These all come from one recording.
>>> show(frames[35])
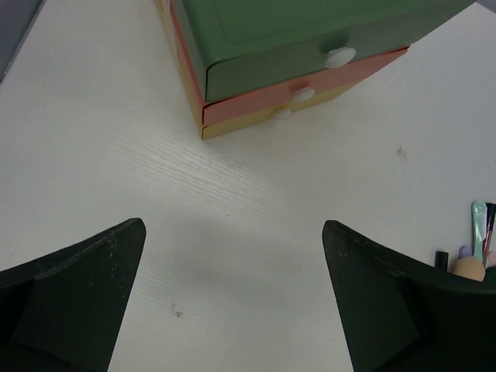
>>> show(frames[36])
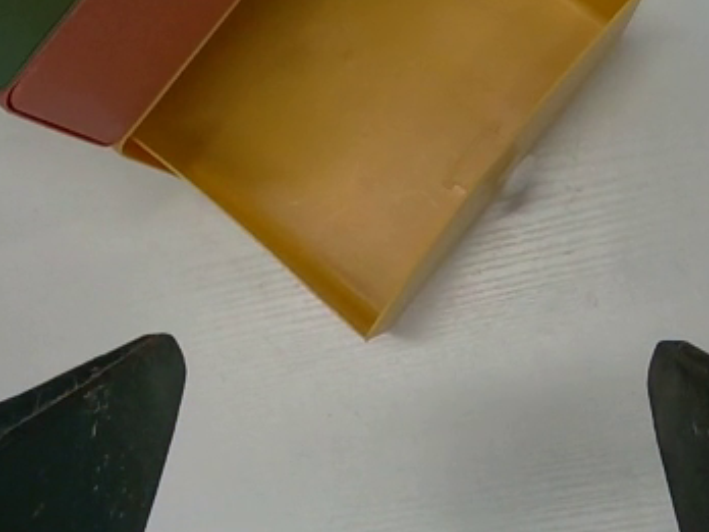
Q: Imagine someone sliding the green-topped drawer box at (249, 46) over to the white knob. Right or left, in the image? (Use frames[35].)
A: right
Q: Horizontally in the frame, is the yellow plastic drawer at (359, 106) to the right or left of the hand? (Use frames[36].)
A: left
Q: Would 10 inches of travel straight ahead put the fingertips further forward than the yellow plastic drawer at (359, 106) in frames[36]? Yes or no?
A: yes
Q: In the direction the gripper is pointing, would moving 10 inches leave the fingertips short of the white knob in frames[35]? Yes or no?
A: no
